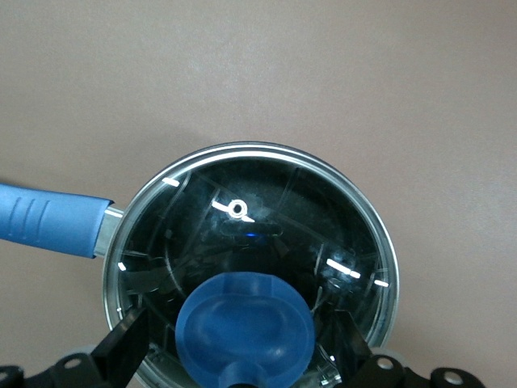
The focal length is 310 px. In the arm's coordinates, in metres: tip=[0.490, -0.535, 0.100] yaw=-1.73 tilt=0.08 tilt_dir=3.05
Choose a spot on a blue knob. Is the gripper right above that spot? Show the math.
Blue knob: pixel (244, 331)
Where the gripper would land: (241, 315)
Error right in the picture ≈ 0.003 m
Error up in the picture ≈ 0.011 m, ignoring height (the point only appears below the landing spot because of the viewpoint)
Picture right, in the arm's axes = (cos(yaw), sin(yaw)) = (cos(-1.73), sin(-1.73)) = (-0.159, -0.987)
Picture up, in the arm's axes = (-sin(yaw), cos(yaw)) = (0.987, -0.159)
Move = error right · picture right + error up · picture up = 0.003 · (-0.159, -0.987) + 0.011 · (0.987, -0.159) = (0.010, -0.005) m
New position = tip + move = (0.490, -0.535) + (0.010, -0.005) = (0.500, -0.540) m
Distance to move = √(0.010² + (-0.005)²) = 0.011 m
Lined up (within 0.02 m)? 0.011 < 0.02, so yes
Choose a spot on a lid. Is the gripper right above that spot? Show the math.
Lid: pixel (251, 243)
Where the gripper would land: (241, 315)
Error right in the picture ≈ 0.006 m
Error up in the picture ≈ 0.035 m
Picture right, in the arm's axes = (cos(yaw), sin(yaw)) = (cos(-1.73), sin(-1.73)) = (-0.159, -0.987)
Picture up, in the arm's axes = (-sin(yaw), cos(yaw)) = (0.987, -0.159)
Move = error right · picture right + error up · picture up = 0.006 · (-0.159, -0.987) + 0.035 · (0.987, -0.159) = (0.034, -0.011) m
New position = tip + move = (0.490, -0.535) + (0.034, -0.011) = (0.524, -0.546) m
Distance to move = √(0.034² + (-0.011)²) = 0.036 m
Lined up (within 0.02 m)? 0.036 ≥ 0.02, so no
